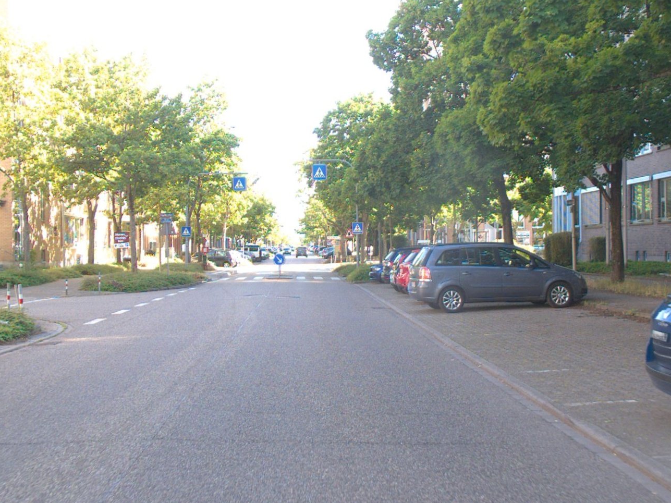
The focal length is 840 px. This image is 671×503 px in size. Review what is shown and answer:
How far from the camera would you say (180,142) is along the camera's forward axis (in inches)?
1577

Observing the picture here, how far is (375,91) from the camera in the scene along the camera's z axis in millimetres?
64104

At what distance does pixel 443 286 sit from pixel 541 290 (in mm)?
2470

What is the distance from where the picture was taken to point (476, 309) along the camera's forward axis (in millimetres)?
20793

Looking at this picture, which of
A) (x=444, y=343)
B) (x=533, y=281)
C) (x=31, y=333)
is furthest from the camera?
(x=533, y=281)

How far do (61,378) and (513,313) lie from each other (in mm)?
11409

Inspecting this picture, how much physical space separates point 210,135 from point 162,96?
16.8m

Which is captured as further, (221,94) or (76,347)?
(221,94)

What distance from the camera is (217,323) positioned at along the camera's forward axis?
18.2 metres

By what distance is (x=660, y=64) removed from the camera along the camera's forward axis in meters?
15.5

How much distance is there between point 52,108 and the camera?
40.7m

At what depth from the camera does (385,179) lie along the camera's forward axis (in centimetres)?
3962

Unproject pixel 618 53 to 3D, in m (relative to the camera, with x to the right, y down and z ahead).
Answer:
(5.18, -3.45, 15.45)

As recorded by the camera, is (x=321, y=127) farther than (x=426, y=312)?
Yes

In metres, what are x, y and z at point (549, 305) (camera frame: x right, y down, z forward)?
(5.40, 1.30, 21.30)

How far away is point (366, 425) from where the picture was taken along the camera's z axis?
7571 mm

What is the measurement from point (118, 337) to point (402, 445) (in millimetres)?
10623

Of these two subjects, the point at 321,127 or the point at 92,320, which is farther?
the point at 321,127

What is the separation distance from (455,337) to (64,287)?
2683 centimetres

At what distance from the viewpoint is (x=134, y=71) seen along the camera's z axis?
3918cm

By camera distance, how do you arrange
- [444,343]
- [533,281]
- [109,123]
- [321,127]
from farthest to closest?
[321,127] > [109,123] > [533,281] > [444,343]

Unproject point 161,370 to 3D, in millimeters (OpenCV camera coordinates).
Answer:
(-2307, 1512, 11181)

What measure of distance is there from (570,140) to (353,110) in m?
38.8
